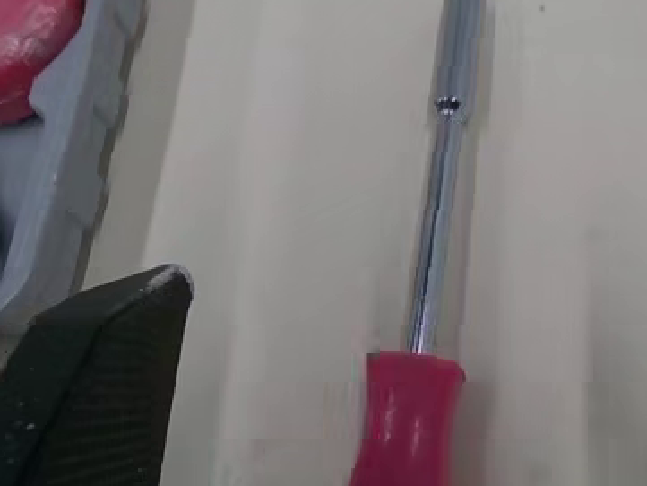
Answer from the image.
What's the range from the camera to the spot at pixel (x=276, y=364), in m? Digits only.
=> 0.147
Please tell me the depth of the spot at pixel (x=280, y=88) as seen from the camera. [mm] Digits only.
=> 170
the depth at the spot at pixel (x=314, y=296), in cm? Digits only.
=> 15.0
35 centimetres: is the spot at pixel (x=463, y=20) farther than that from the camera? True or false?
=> false
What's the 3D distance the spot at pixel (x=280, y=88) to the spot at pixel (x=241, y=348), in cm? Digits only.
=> 6.3
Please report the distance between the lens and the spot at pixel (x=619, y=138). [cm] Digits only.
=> 14.6
